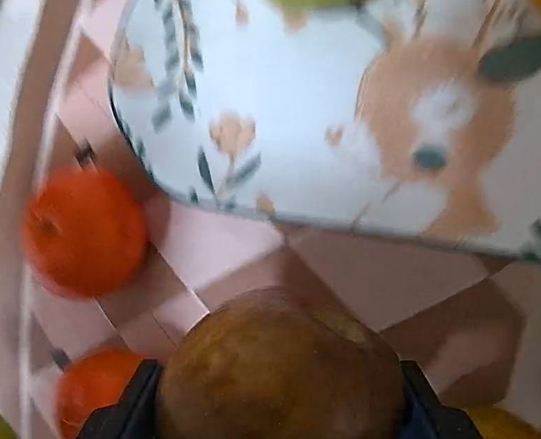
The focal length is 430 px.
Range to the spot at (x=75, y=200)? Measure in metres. Depth: 0.170 m.
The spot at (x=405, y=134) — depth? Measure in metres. Its depth is about 0.156 m.
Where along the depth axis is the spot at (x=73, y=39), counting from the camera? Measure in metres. 0.242 m.
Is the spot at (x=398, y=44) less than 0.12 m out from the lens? No
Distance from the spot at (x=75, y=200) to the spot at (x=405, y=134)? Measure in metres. Estimated: 0.137 m.
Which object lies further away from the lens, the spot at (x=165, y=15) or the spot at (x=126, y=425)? My answer is the spot at (x=165, y=15).
